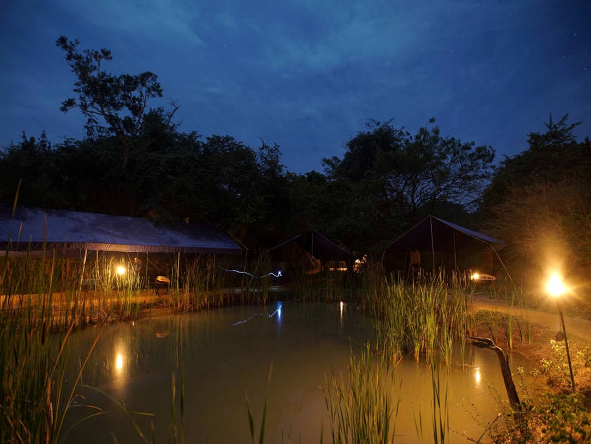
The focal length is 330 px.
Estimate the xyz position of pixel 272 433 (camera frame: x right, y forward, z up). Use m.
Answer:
(-0.19, 2.64, -1.70)

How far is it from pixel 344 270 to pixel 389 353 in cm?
938

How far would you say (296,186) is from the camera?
13628 mm

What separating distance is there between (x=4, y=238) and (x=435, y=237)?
32.7ft

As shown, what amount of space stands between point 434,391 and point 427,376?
2348 millimetres

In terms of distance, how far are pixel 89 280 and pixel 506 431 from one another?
7526 millimetres

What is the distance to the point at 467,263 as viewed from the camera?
13201 millimetres

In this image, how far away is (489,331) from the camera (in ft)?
17.3

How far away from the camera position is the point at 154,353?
4602mm

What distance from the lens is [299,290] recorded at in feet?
33.1

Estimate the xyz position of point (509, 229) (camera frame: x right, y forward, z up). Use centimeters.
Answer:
(581, 908, -21)

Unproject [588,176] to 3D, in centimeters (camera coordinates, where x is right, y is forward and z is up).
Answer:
(748, 856, 115)

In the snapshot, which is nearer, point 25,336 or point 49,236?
point 25,336

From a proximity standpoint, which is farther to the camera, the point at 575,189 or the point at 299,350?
the point at 575,189

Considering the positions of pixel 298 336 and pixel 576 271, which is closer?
pixel 298 336

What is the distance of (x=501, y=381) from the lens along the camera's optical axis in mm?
3743

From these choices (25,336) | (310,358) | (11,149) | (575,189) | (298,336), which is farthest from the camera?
(11,149)

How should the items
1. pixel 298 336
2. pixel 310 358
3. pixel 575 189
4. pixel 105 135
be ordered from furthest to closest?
pixel 105 135
pixel 575 189
pixel 298 336
pixel 310 358

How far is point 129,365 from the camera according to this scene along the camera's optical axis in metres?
4.12

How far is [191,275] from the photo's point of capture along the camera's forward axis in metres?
8.77

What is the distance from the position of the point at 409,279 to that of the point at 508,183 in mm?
4555

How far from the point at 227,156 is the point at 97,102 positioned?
5.45 m

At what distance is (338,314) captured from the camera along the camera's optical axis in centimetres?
792
